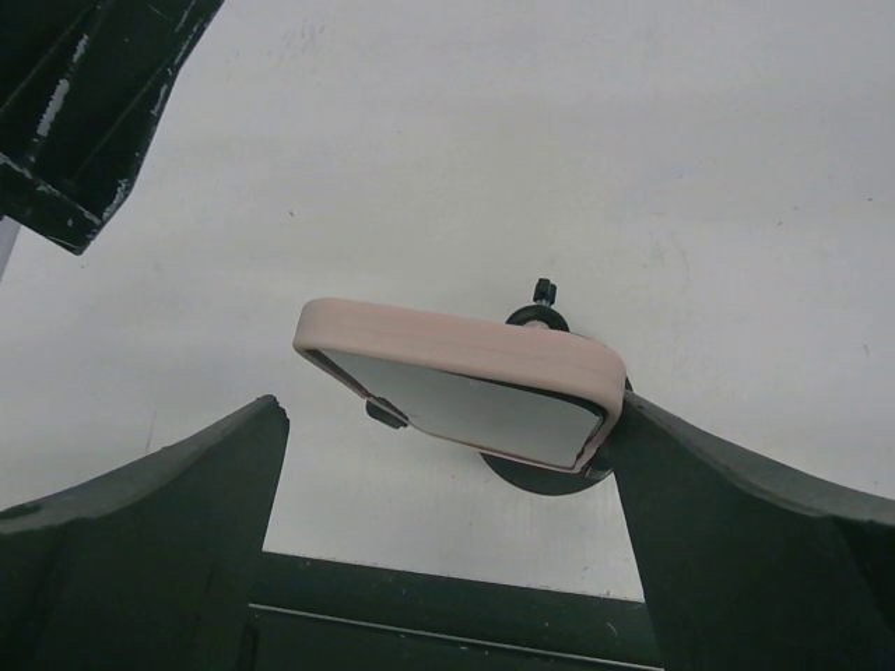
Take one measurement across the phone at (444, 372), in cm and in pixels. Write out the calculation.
Physical size ≈ 8.1 cm
Edge pixels: (295, 335), (619, 416)
Apparent size = √((619 - 295)² + (416 - 335)²) = 334 px
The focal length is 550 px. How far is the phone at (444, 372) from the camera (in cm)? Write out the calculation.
Depth = focal length × physical size / apparent size = 550 × 8.1 / 334 = 13.3 cm
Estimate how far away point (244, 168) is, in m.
0.497
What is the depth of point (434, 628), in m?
0.350
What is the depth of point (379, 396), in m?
0.189
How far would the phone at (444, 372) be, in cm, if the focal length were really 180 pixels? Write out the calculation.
Depth = focal length × physical size / apparent size = 180 × 8.1 / 334 = 4.4 cm
